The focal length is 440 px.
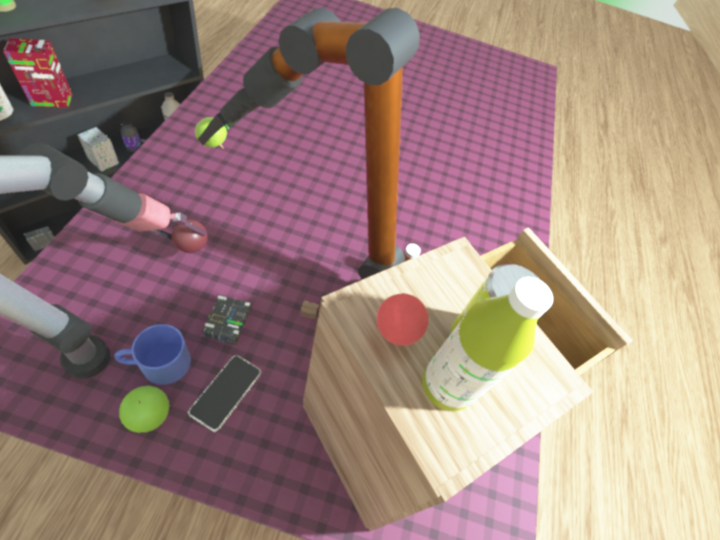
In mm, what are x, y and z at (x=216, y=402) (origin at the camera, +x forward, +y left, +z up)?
(849, 273, -252)

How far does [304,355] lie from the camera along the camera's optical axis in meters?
0.94

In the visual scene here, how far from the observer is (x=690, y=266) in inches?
87.29

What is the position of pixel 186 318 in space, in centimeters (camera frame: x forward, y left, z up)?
(94.2, 36.8, -10.2)

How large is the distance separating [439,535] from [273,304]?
1.834ft

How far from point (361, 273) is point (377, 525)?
1.473ft

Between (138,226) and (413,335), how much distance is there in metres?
0.59

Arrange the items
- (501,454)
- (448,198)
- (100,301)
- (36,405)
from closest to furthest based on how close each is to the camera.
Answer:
(501,454), (36,405), (100,301), (448,198)

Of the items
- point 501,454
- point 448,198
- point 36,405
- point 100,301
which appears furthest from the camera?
point 448,198

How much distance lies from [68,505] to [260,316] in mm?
875

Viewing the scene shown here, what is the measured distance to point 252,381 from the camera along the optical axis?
2.893ft

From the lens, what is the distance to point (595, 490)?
151.6cm

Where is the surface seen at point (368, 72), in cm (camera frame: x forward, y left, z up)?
(57.7, -1.1, 25.8)

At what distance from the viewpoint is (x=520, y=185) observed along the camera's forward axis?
4.459 feet

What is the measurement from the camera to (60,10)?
1193mm

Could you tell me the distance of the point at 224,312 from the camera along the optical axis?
934mm

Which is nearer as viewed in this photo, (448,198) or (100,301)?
(100,301)

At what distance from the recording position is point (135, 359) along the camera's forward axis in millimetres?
797

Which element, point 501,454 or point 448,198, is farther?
point 448,198

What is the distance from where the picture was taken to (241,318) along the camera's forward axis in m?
0.93

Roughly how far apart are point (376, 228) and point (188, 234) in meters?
0.41

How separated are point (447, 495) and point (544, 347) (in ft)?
0.74
